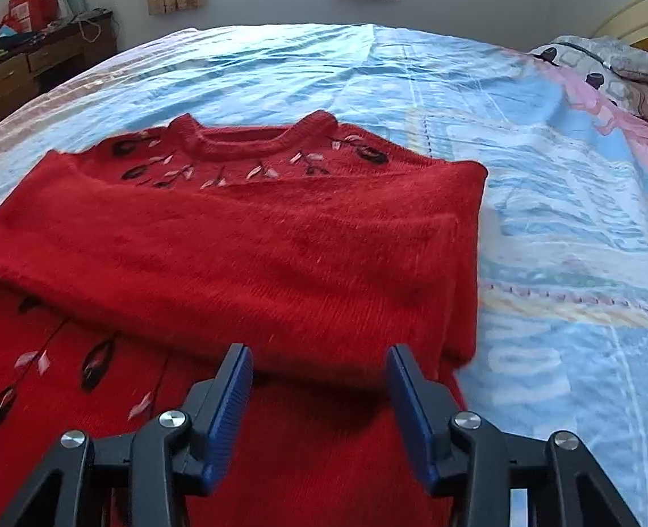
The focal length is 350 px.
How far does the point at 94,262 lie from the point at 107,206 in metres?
0.061

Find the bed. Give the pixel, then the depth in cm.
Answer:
[568,268], 19.0 cm

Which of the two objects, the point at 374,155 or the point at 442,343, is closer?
the point at 442,343

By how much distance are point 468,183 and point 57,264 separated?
10.54 inches

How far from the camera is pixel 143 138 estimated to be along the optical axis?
0.296 meters

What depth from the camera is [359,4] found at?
1516mm

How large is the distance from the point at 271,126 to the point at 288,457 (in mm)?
278

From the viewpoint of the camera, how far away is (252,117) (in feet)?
1.121

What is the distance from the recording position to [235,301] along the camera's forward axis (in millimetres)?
150

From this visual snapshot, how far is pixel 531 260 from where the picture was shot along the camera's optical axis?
0.646 ft

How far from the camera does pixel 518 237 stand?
21.2 cm

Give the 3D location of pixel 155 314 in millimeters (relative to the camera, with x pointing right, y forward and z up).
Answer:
(-77, 146, -24)

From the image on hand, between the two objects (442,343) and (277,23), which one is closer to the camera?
(442,343)

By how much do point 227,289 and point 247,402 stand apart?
0.053 m

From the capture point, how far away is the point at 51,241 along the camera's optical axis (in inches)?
7.35

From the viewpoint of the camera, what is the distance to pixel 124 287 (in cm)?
15.7

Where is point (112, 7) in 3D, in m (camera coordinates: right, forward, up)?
(-1.416, 1.543, 1.725)
